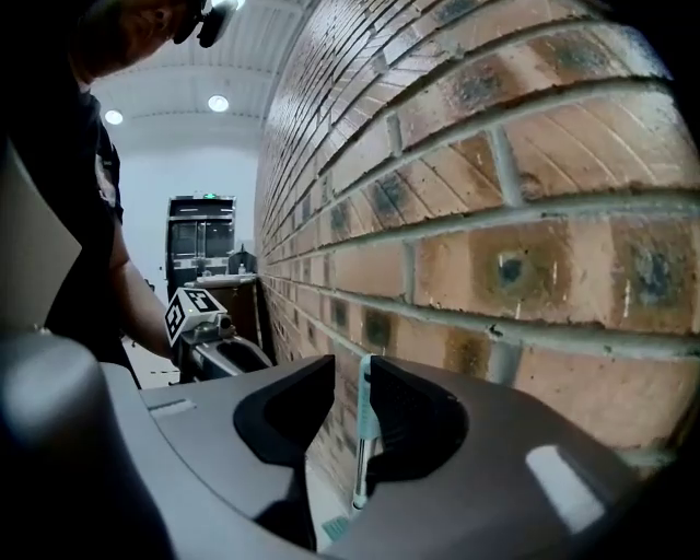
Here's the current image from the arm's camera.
range to the spot at (237,206):
140.0 in
range to the spot at (240,213):
141.9 in
range to the spot at (353,340):
7.3 in
range to the spot at (258,290):
54.2 in
range to the spot at (479,166):
2.7 in
range to the spot at (317,161):
9.7 in
